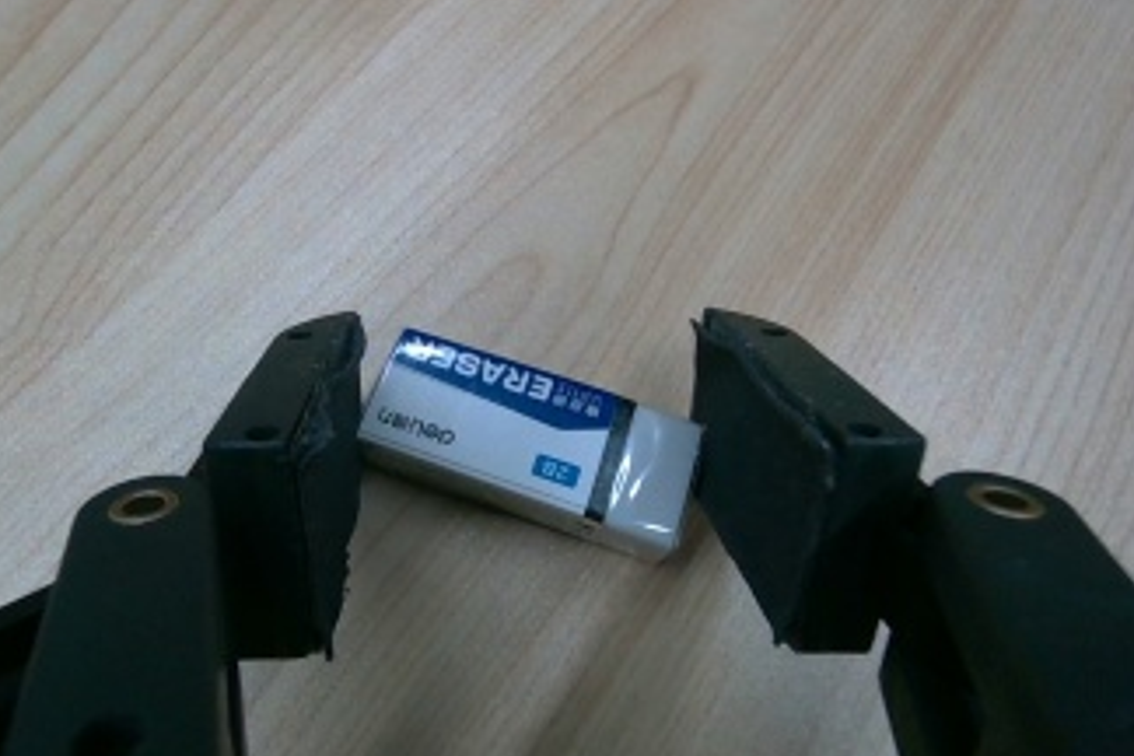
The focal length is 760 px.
Work out how far the eraser is from the camera's viewpoint. (Unit: centimeters) A rough figure will do. (Use "not visible" if it's out of view.) 9 cm
